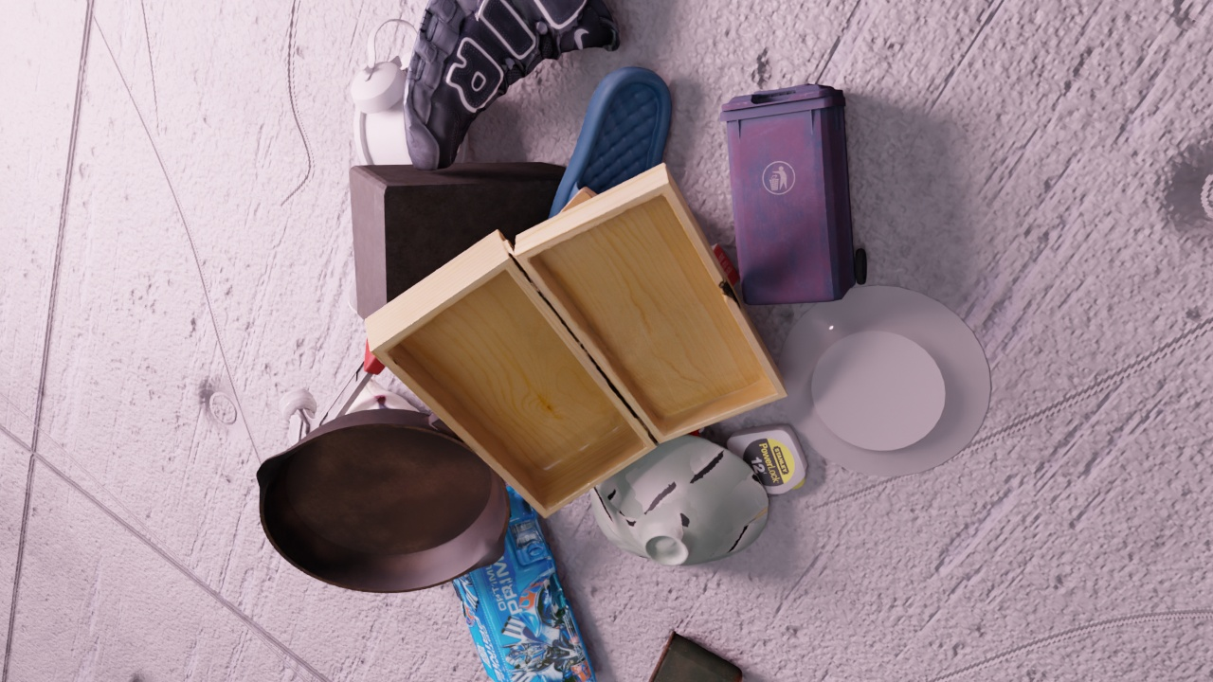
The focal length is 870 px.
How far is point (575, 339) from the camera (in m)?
0.654
